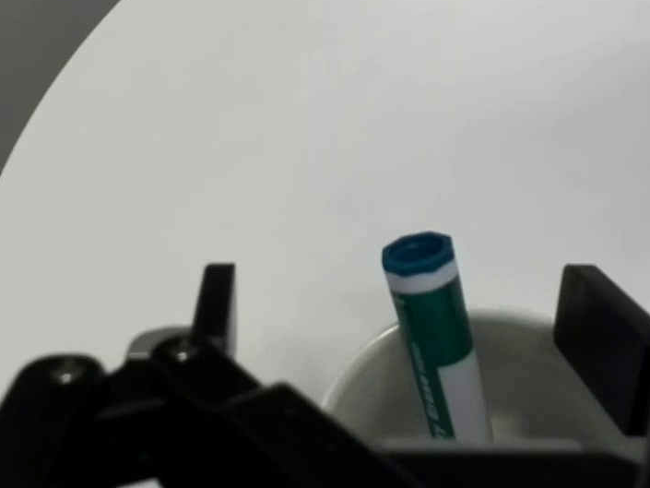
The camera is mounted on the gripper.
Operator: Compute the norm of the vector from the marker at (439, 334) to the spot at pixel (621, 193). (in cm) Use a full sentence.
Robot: The distance separating the marker at (439, 334) and the spot at pixel (621, 193) is roughly 16.3 cm.
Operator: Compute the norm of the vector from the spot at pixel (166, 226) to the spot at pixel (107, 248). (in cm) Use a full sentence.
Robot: distance from the spot at pixel (166, 226) to the spot at pixel (107, 248) is roughly 3.4 cm
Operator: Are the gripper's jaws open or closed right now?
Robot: The gripper is open, with a wide gap between its jaws.
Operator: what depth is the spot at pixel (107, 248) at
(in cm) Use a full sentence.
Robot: Measured from the camera, the spot at pixel (107, 248) is 34.8 cm away.
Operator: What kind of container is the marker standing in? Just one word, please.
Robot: Bowl
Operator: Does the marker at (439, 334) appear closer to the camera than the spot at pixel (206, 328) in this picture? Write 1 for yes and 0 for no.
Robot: 0
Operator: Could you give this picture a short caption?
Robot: Robot gripper reaching for a marker
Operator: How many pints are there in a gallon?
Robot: Eight pints
